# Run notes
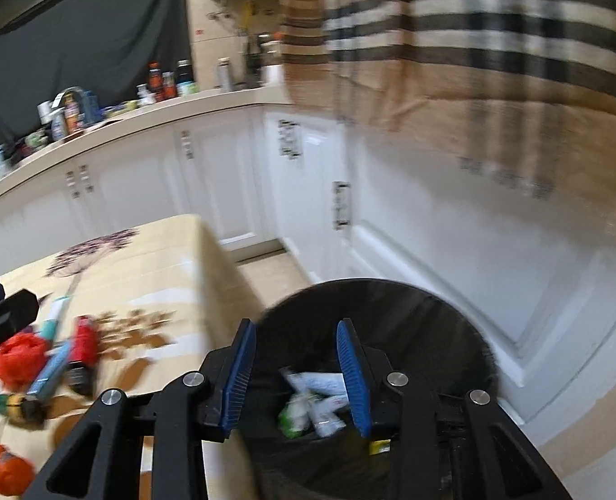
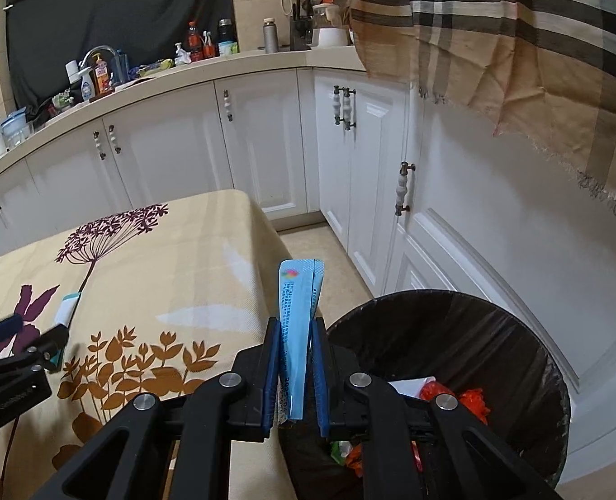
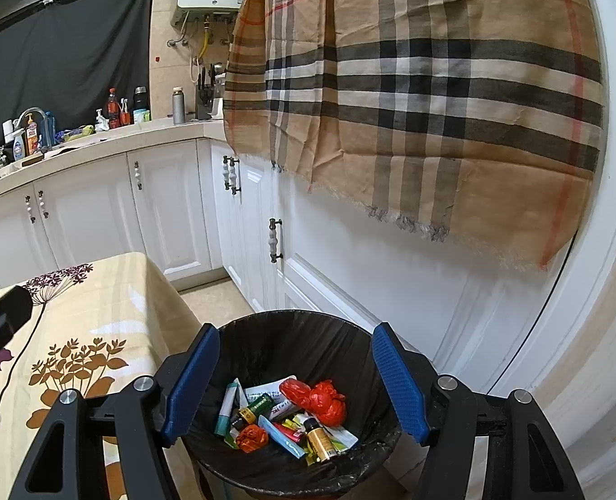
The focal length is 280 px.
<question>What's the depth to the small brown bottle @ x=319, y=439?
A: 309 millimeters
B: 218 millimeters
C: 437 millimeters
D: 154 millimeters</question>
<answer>A: 309 millimeters</answer>
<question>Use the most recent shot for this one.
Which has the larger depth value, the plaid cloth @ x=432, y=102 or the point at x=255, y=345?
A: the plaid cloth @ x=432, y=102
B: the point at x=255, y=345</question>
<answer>B: the point at x=255, y=345</answer>
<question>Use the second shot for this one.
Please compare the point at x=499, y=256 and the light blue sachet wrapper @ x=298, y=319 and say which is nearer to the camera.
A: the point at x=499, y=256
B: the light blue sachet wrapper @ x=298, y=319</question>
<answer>B: the light blue sachet wrapper @ x=298, y=319</answer>
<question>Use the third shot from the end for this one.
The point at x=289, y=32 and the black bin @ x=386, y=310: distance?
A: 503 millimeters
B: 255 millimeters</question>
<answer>A: 503 millimeters</answer>
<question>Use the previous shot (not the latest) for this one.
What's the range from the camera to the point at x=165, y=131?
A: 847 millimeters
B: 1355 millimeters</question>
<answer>A: 847 millimeters</answer>
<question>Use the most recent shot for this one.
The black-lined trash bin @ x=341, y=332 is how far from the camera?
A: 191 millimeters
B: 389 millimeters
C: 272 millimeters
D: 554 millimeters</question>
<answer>B: 389 millimeters</answer>
